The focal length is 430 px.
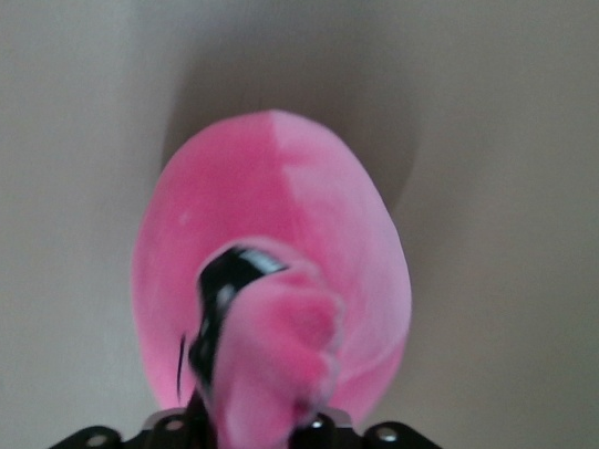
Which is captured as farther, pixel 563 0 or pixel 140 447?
pixel 563 0

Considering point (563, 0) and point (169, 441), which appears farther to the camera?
point (563, 0)

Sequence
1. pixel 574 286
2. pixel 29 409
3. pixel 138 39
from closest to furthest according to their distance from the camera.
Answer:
pixel 138 39 < pixel 29 409 < pixel 574 286

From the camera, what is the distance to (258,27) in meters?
0.240

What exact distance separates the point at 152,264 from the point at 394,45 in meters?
0.187

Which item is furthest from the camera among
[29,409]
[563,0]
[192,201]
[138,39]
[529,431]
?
[529,431]

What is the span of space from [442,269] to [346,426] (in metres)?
0.240

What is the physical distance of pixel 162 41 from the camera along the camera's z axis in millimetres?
234

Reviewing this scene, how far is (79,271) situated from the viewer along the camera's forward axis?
28.7 cm

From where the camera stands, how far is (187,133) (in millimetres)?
260

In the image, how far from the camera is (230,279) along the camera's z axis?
13.7 centimetres

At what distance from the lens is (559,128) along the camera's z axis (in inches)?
11.90

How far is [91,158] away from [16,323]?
14.2 centimetres

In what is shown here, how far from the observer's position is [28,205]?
26.1cm

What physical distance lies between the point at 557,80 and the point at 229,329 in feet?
0.912

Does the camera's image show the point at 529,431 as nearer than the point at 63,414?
No

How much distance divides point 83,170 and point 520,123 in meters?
0.287

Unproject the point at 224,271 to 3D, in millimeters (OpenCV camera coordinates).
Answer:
(-25, 16, 141)

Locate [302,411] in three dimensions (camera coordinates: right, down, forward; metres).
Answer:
(0.001, 0.052, 0.118)

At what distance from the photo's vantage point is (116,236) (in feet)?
0.919

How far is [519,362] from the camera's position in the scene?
40.6 centimetres

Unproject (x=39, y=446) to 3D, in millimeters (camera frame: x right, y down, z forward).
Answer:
(-223, 190, 351)

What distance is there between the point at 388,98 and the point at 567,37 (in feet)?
0.388
